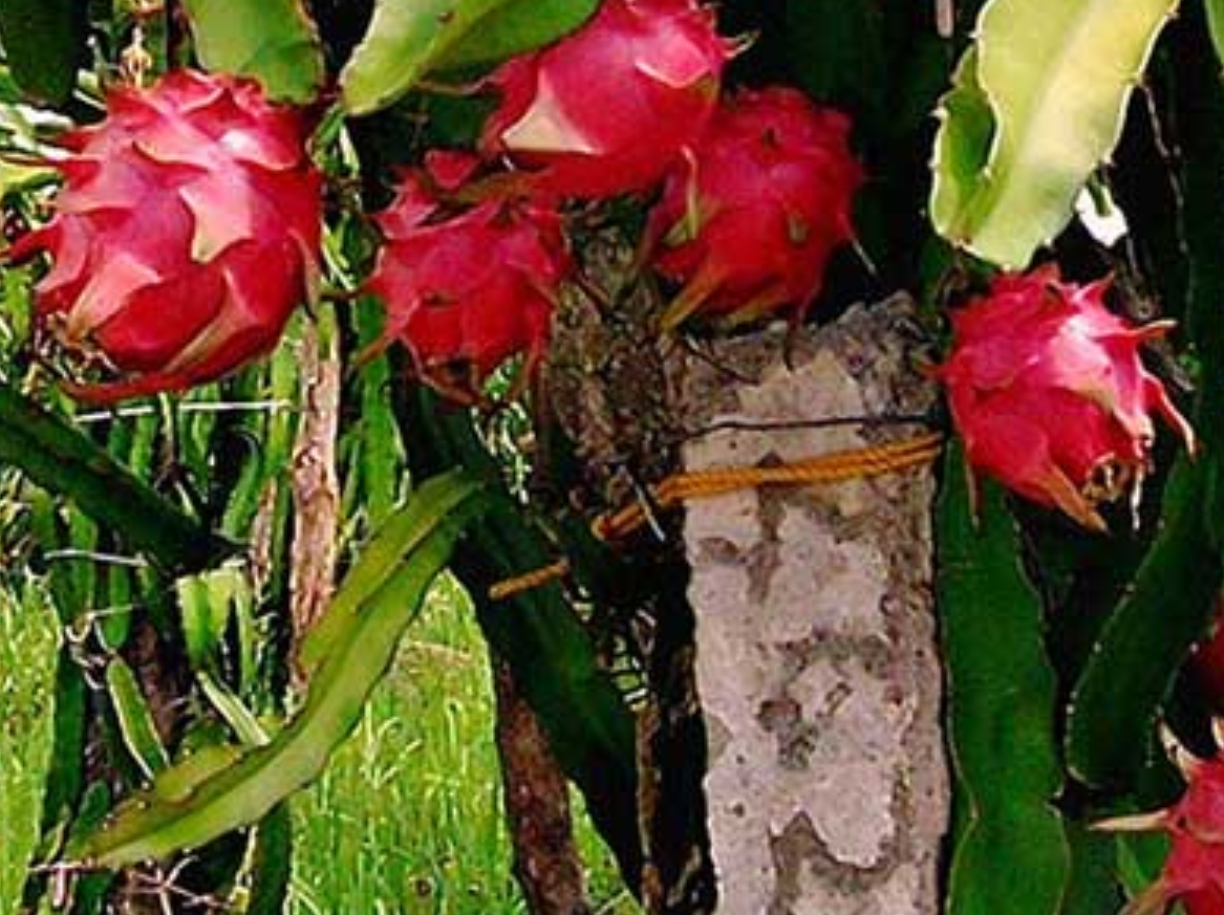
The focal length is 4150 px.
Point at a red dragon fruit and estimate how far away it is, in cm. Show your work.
Location: (180, 231)
Opposite edges: (108, 397), (243, 80)
Span in the image = √((243 - 108)² + (397 - 80)²) = 345 px
Physical span ≈ 11.2 cm
Distance = focal length × physical span / span in the image = 4150 × 11.2 / 345 = 134.7 cm
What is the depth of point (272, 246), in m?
1.35
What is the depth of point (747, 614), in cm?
158.0
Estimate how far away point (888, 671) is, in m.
1.56
